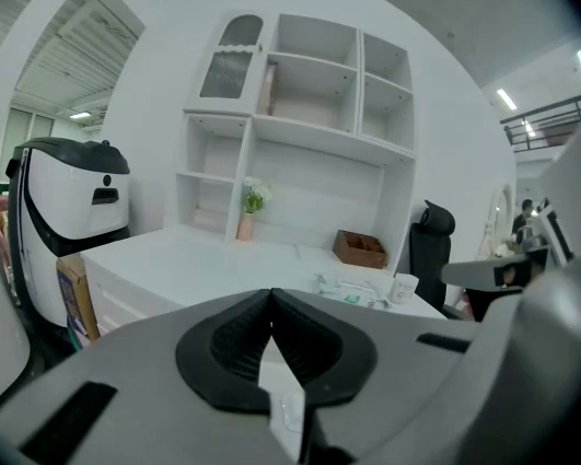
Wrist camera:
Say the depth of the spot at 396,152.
0.567 m
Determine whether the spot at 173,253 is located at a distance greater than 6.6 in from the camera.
yes
